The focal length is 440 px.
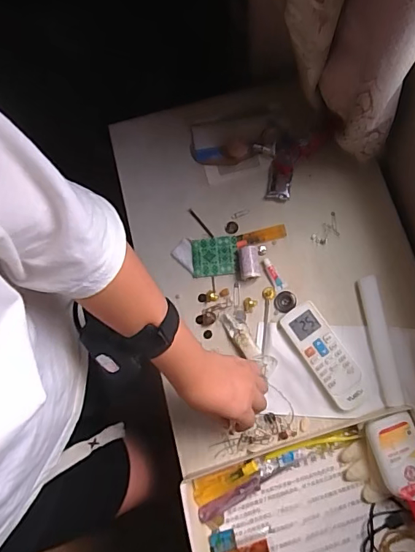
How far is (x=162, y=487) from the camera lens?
1.338 metres

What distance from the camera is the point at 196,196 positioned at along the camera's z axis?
2.208 feet

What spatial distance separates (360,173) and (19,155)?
0.492 m

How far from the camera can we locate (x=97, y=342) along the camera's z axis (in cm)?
45.8

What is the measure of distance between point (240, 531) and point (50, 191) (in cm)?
48.6

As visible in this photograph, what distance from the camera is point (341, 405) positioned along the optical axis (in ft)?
1.900

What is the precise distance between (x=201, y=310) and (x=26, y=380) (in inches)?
12.92

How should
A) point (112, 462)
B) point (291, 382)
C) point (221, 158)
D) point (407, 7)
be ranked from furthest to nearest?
point (112, 462) > point (221, 158) > point (291, 382) > point (407, 7)

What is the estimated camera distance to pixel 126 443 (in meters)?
0.691

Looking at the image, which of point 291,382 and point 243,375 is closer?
point 243,375

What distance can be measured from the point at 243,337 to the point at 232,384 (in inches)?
4.46

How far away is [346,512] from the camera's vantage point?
56.9cm

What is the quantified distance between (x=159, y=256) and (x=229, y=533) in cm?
37.6

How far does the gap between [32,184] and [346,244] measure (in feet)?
1.500

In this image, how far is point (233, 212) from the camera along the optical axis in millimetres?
656

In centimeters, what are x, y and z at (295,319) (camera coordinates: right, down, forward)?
(12.6, 5.8, 60.3)

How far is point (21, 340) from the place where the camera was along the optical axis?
34.4cm

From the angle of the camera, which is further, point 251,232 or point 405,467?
point 251,232

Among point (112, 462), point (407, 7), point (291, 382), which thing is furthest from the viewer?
point (112, 462)

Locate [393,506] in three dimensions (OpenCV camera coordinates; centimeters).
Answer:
(23.9, 29.0, 55.8)

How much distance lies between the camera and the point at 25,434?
40.7 cm

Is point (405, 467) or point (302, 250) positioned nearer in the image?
point (405, 467)

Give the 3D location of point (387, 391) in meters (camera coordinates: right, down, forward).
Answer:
(0.244, 0.153, 0.575)
